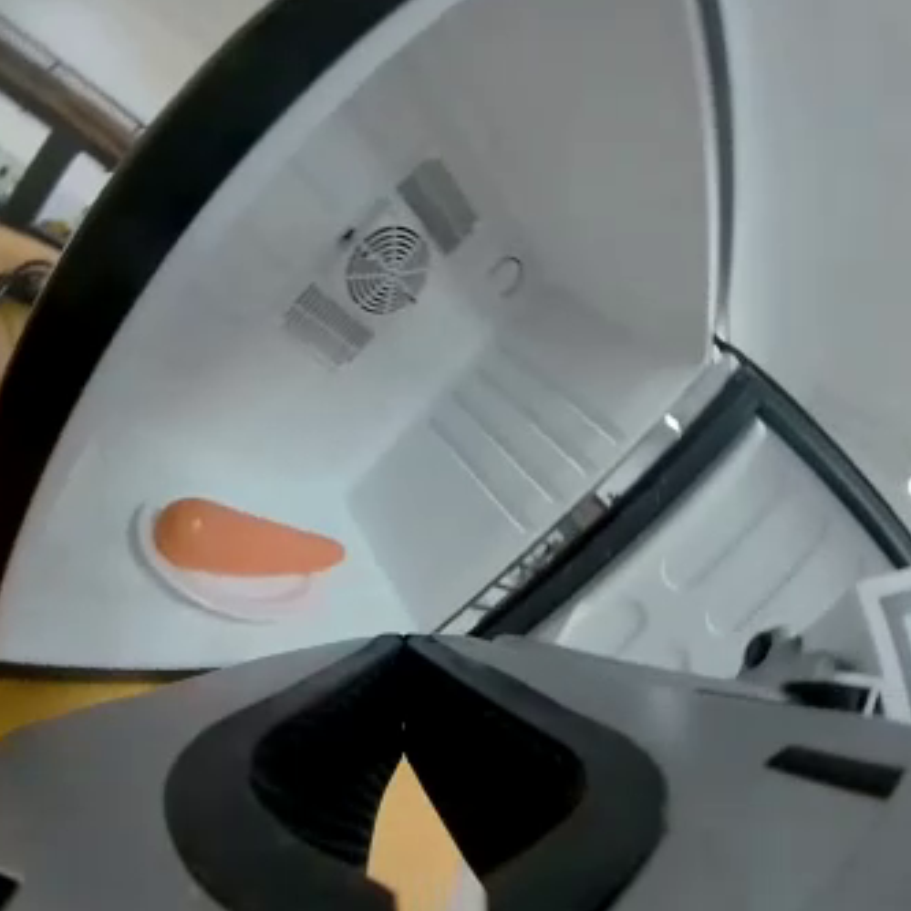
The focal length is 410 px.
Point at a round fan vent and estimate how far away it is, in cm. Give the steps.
Pixel: (387, 266)
Endpoints: (387, 225), (387, 313)
Size in pixels = 313 - 225 = 88 px
True size ≈ 8.4 cm
Distance = focal length · true size / size in pixels = 410 · 8.4 / 88 = 39.1 cm
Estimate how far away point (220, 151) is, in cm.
8.6
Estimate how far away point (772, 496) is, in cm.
29.9
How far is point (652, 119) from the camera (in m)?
0.177
